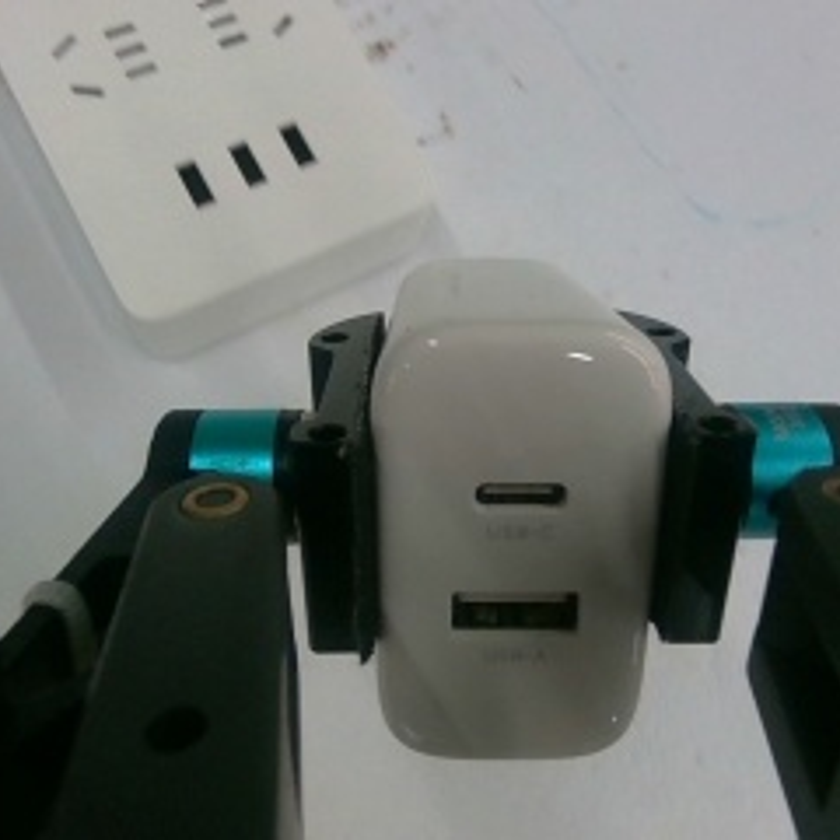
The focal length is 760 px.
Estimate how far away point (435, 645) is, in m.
0.093
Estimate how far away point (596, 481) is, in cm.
8.5
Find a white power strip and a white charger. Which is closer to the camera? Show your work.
White power strip: at (215, 159), depth ~ 18.9 cm
White charger: at (512, 509), depth ~ 8.6 cm
Compare the depths: 8.6 < 18.9
Closer to the camera: white charger
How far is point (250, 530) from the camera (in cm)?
7.1
